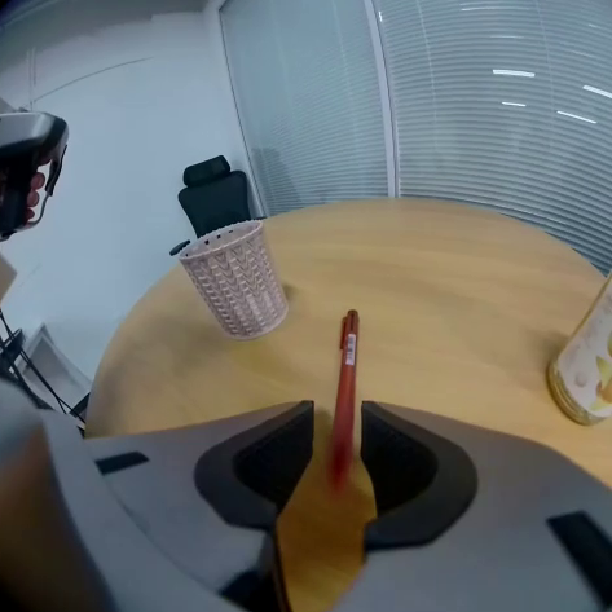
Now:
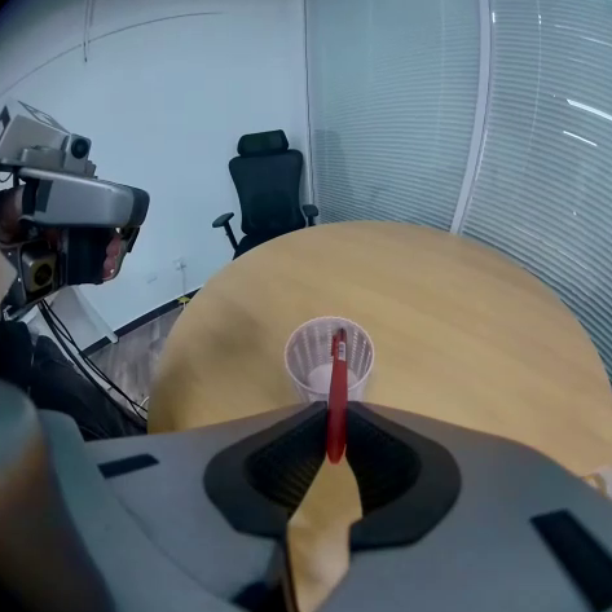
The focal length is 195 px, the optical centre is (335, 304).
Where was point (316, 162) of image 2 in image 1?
[260, 179]
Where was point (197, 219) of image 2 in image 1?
[157, 255]
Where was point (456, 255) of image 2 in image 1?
[392, 207]
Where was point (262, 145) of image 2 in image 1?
[205, 172]
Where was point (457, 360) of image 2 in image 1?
[395, 265]
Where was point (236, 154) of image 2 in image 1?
[183, 186]
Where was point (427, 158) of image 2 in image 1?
[350, 139]
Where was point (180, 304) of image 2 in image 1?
hidden
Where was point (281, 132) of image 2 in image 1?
[221, 157]
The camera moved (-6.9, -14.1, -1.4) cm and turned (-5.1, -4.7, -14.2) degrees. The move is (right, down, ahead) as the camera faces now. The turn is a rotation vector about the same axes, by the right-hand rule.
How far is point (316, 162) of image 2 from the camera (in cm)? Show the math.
Same point in image 1: (260, 179)
Lens distortion: too large to triangulate
Depth ≈ 116.6 cm
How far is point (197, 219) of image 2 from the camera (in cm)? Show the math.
Same point in image 1: (157, 255)
Lens distortion: too large to triangulate
Depth ≈ 119.8 cm
